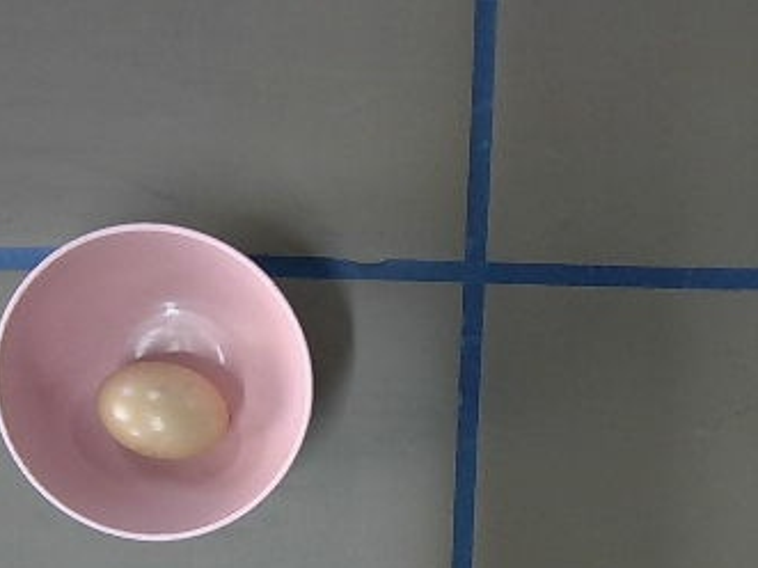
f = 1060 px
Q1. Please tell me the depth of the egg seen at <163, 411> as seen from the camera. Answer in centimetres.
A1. 46.3

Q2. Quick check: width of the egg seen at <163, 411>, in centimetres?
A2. 5.7

